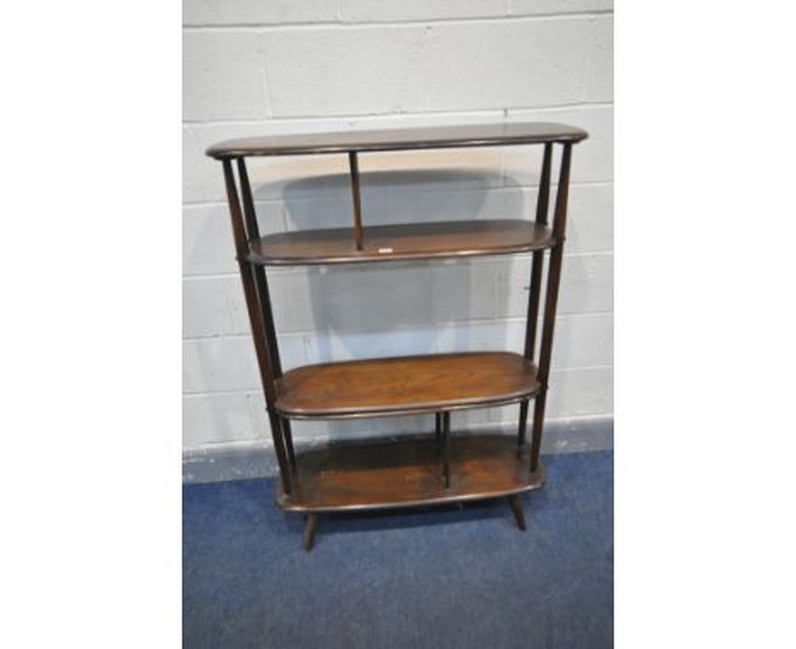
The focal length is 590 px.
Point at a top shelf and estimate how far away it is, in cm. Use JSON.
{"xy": [398, 140], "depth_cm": 143.7}
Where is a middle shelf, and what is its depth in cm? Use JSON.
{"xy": [402, 243], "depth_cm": 157.0}
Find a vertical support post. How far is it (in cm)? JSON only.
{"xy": [257, 320], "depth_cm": 154.9}
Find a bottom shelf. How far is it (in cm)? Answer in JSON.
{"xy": [410, 474], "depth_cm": 187.8}
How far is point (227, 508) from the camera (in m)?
2.01
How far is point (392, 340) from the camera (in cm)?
193.5
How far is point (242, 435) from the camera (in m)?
2.07
